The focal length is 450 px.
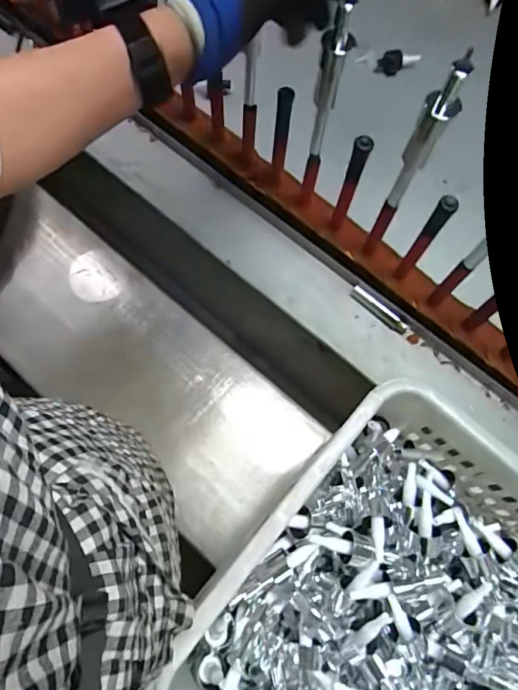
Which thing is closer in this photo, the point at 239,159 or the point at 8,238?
the point at 239,159

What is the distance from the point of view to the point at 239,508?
0.637m

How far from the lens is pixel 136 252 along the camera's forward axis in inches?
30.93

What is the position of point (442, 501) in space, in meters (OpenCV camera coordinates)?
(0.185, 0.157, 0.456)

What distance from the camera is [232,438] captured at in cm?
68.5

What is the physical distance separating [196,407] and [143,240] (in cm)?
28.6

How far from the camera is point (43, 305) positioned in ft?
2.452

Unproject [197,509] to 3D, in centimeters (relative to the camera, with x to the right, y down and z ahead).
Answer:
(-8.6, 23.1, 63.8)

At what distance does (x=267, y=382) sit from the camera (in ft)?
2.364

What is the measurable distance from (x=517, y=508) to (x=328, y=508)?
0.182 meters

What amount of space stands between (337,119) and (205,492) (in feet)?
2.199

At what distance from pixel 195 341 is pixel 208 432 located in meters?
0.148

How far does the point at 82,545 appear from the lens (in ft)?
0.925

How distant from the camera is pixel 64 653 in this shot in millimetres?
202

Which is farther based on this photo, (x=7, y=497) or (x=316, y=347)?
(x=316, y=347)

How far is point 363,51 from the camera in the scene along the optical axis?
748mm

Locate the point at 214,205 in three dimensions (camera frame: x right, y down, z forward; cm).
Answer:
(-6.1, -19.1, 62.3)

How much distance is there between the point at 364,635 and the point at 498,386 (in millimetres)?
315

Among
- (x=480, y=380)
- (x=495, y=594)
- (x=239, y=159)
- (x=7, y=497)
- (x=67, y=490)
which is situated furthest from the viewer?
(x=239, y=159)

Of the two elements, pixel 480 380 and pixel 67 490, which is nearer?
pixel 67 490

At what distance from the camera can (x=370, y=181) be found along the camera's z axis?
3.046 ft

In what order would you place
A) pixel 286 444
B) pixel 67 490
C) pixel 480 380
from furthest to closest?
pixel 286 444
pixel 480 380
pixel 67 490

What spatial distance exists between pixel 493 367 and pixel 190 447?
0.425 m
